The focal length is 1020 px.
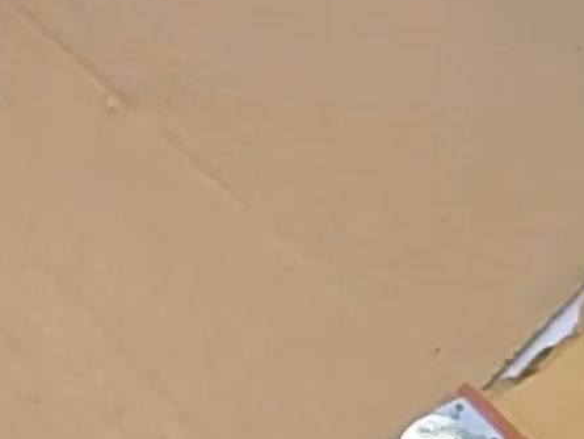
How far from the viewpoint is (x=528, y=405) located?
0.246m

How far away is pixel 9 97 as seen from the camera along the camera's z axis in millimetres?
317

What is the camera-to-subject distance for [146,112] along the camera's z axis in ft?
1.000

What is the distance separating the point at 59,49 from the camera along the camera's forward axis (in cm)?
32.2

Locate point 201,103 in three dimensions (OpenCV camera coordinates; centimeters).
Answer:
(-2.7, -3.5, 30.3)

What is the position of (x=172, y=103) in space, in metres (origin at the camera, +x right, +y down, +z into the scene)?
(-0.036, -0.035, 0.305)

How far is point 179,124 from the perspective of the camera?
30.1 cm

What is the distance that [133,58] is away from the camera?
318 millimetres

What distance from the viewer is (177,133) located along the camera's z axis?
0.299m

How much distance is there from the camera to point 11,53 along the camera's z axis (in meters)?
0.326

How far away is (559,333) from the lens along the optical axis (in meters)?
0.257
